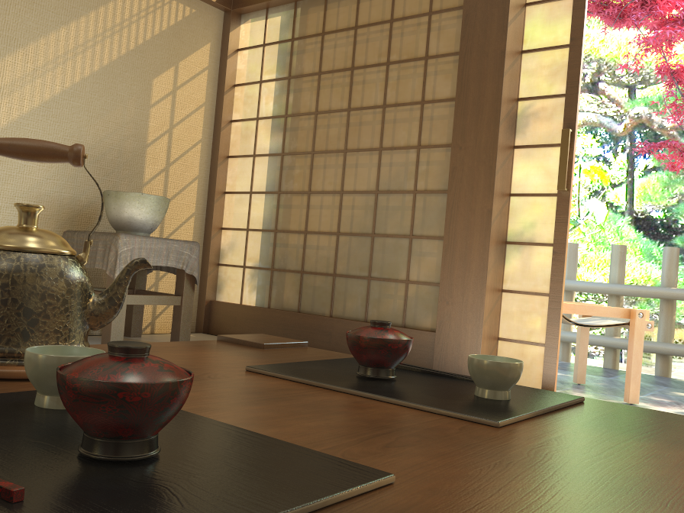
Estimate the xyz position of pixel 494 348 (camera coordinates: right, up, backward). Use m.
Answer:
(0.78, -0.47, -3.49)

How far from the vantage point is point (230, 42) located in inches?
183

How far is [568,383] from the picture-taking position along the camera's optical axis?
450 cm

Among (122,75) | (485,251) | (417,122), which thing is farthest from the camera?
(122,75)

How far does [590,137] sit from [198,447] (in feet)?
30.5

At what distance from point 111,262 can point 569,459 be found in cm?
304

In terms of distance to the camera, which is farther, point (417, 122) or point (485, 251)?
point (417, 122)

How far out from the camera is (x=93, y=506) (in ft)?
1.30

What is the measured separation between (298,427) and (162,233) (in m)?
3.87

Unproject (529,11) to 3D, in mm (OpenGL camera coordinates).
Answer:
(976, 1279, -3553)

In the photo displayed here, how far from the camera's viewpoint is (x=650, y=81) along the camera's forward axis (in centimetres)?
880

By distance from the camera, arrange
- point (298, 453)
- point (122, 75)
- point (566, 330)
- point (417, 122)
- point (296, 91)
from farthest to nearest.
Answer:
1. point (566, 330)
2. point (296, 91)
3. point (122, 75)
4. point (417, 122)
5. point (298, 453)

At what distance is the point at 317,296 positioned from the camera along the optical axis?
4131mm

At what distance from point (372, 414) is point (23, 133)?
3436 millimetres

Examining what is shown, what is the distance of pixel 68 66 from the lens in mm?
3786

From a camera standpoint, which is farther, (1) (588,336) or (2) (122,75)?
(1) (588,336)

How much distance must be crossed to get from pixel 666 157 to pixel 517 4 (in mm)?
3924

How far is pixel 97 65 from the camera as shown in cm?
393

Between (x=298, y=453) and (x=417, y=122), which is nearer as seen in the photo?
(x=298, y=453)

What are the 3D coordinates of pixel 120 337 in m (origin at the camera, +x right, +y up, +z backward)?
(-1.12, -0.41, -3.40)

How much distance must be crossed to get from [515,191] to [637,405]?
4.71 ft

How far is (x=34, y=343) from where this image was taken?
0.80m

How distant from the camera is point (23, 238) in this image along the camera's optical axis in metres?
0.82
